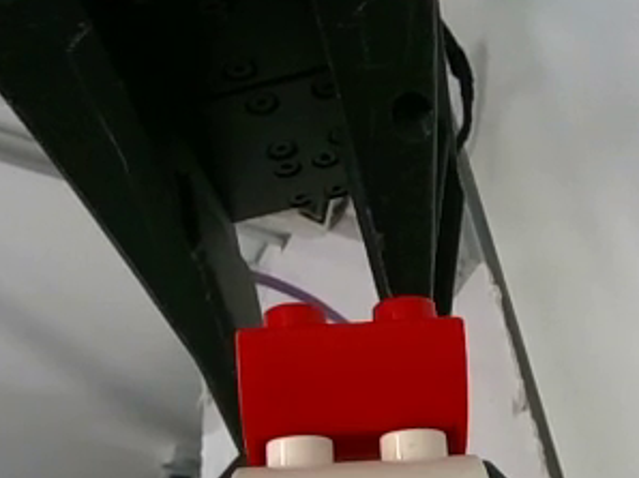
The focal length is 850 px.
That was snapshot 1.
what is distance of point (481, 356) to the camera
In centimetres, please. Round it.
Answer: roughly 54 cm
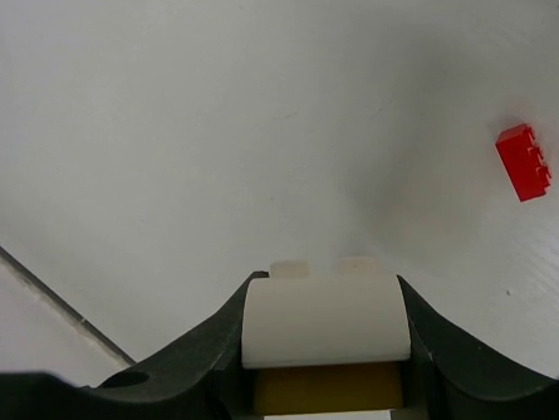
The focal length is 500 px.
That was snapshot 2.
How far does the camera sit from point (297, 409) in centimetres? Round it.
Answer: roughly 10 cm
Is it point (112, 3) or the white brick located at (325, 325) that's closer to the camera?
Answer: the white brick located at (325, 325)
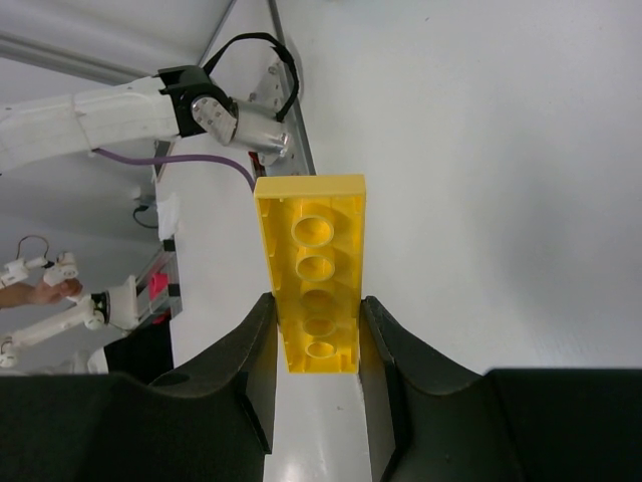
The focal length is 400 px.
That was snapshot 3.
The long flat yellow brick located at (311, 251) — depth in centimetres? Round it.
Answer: roughly 13 cm
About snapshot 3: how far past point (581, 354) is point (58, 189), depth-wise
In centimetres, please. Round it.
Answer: roughly 89 cm
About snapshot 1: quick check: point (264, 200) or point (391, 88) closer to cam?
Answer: point (391, 88)
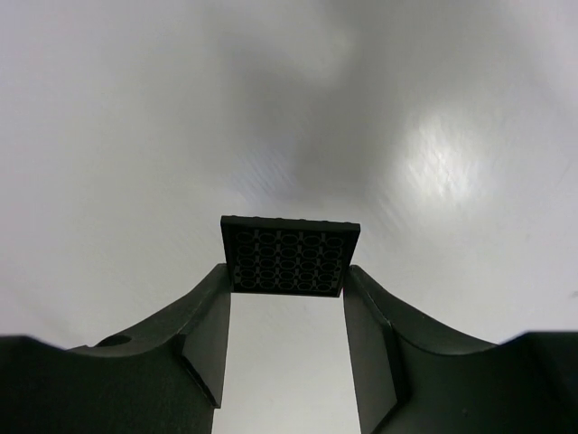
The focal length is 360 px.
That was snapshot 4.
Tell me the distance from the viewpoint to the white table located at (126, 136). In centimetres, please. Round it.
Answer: roughly 20 cm
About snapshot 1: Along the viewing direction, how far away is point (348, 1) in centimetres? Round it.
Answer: roughly 15 cm
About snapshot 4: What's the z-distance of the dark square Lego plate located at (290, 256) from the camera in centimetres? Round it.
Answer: roughly 13 cm
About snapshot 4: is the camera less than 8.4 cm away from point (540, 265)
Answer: no
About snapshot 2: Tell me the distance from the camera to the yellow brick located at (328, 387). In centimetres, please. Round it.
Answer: roughly 10 cm
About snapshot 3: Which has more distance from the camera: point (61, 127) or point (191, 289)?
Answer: point (191, 289)
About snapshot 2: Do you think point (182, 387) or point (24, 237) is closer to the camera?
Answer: point (182, 387)
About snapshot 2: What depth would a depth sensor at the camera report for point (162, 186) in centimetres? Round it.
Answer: roughly 28 cm
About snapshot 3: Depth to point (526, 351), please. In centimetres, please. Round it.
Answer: roughly 30 cm
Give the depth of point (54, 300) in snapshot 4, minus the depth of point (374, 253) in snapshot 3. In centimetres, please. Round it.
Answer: -15 cm
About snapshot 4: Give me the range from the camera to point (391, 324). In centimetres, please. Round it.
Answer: roughly 9 cm
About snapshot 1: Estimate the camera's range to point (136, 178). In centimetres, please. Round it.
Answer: roughly 17 cm
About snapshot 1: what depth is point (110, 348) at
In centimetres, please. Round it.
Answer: roughly 127 cm
